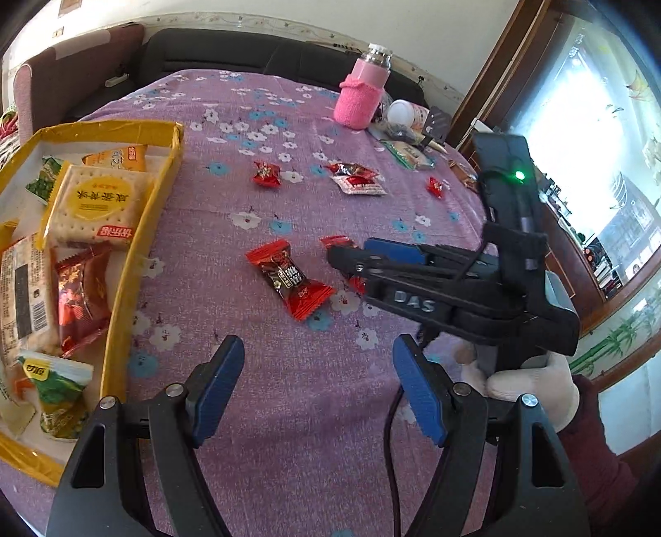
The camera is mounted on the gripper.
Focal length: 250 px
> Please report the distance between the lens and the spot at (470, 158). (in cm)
about 117.8 cm
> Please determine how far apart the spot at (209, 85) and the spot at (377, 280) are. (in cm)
about 57.7 cm
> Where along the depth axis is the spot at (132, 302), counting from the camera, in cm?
about 12.6 cm
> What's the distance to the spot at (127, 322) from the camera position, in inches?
about 4.6 in
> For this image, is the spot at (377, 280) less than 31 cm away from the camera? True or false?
true
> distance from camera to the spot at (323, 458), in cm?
about 12.3 cm
